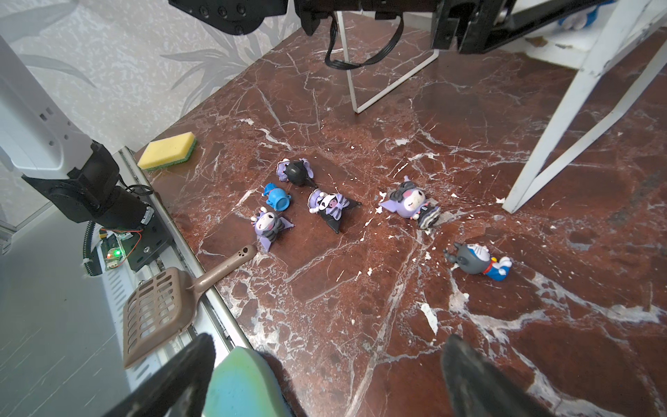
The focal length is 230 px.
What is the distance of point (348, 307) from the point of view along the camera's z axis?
10.33 inches

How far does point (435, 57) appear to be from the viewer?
462mm

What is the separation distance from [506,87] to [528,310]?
12.93 inches

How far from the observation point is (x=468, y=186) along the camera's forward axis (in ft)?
0.99

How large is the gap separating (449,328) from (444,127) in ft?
0.90

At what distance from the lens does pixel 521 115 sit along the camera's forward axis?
0.34 metres

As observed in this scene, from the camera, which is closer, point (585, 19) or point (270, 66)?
point (585, 19)

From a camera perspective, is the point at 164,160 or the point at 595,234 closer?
the point at 595,234

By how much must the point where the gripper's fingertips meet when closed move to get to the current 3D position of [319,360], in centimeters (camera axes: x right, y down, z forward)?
(-0.5, 9.5, 14.8)

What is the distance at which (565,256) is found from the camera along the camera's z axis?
234mm

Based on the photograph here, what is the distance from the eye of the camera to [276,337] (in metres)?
0.27

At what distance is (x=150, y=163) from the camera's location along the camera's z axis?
0.51 m

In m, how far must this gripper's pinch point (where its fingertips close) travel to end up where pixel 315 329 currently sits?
0.18

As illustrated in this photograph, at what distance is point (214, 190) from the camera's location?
16.96 inches

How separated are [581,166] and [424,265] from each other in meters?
0.22

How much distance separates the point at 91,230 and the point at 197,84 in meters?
0.45

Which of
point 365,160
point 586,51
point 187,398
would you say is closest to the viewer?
point 187,398

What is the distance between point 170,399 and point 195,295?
28.6 centimetres

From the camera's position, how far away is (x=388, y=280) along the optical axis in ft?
0.87

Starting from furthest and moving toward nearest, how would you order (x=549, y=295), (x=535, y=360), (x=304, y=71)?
(x=304, y=71) > (x=549, y=295) > (x=535, y=360)

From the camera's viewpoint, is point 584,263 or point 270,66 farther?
point 270,66

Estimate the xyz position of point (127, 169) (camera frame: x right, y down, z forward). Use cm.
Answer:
(-46.8, -9.1, 55.7)

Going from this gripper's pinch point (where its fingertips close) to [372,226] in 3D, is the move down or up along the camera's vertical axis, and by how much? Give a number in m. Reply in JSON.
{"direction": "up", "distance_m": 0.030}

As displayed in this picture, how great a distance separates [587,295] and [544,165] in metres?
0.15

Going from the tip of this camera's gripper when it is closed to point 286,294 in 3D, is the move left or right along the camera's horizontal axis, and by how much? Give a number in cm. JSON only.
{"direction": "left", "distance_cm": 4.6}

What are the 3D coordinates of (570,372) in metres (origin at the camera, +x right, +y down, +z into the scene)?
(0.200, 0.124, 0.191)

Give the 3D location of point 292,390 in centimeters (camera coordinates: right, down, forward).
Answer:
(-3.2, 16.9, 23.5)
